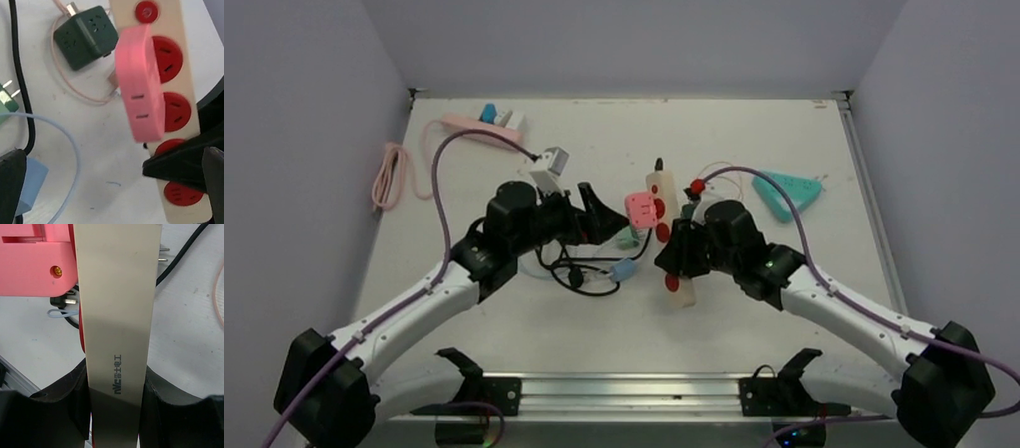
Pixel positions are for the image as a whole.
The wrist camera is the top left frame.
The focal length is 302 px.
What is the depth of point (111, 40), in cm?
37.2
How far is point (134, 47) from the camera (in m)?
0.159
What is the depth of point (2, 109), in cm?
29.2
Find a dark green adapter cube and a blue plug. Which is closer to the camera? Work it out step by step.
Dark green adapter cube: at (86, 37), depth ≈ 35.3 cm
Blue plug: at (30, 182), depth ≈ 27.5 cm
Compare the depths: 27.5 < 35.3
Answer: blue plug
